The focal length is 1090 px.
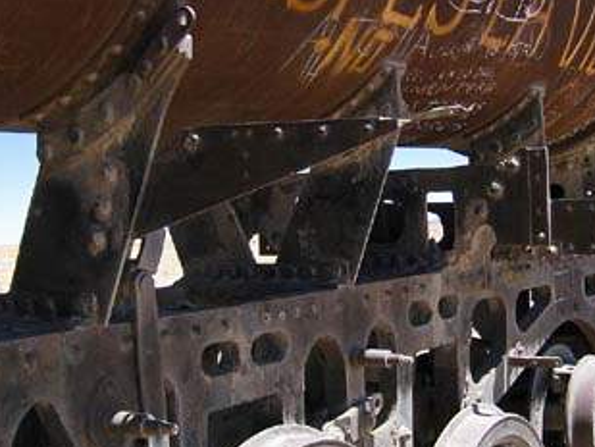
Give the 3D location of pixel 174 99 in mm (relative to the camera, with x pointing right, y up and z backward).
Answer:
(-387, 392, -3435)

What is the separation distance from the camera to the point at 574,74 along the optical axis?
5.32 m

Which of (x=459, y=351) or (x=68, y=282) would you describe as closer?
(x=68, y=282)

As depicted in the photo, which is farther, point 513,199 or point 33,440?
point 513,199

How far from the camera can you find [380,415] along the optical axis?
15.5ft

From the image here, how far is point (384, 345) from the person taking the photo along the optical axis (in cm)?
455

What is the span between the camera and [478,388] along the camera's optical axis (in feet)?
17.2

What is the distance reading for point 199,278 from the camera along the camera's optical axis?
169 inches

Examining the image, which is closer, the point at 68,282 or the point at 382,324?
the point at 68,282

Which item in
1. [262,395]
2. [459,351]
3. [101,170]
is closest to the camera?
[101,170]

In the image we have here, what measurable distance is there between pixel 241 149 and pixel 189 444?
942 millimetres

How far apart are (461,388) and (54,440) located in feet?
8.23

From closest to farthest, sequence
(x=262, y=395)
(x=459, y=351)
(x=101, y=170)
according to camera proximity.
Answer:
(x=101, y=170) < (x=262, y=395) < (x=459, y=351)

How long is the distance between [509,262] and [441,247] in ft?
1.30

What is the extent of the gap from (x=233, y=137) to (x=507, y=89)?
1.97 metres

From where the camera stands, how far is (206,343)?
3.50m

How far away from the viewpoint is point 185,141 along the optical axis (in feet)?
11.3

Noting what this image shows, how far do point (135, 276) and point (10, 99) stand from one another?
64 cm

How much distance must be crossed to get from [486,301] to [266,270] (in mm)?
1905

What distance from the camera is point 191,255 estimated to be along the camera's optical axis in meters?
4.44

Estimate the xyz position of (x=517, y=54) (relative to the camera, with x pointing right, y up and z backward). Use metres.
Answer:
(0.97, 0.74, -4.73)

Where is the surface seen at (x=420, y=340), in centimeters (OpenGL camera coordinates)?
(54, -51, -474)

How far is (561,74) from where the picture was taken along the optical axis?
5.21m
